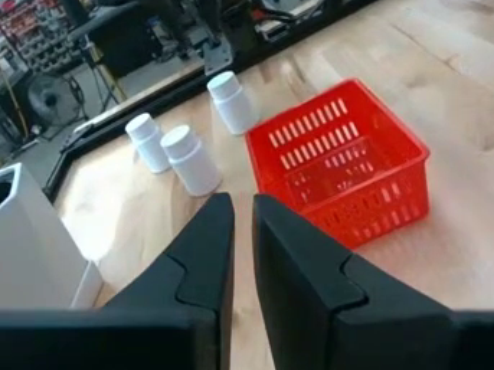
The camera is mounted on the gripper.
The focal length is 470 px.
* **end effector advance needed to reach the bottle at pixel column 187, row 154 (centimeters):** 35.6
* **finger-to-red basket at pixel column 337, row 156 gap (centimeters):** 35.0
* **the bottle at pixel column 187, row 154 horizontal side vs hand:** left
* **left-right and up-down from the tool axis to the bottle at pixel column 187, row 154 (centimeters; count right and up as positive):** [-2.4, -13.4]
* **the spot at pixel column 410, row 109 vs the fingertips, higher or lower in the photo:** higher
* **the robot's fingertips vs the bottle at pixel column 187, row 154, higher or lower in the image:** lower
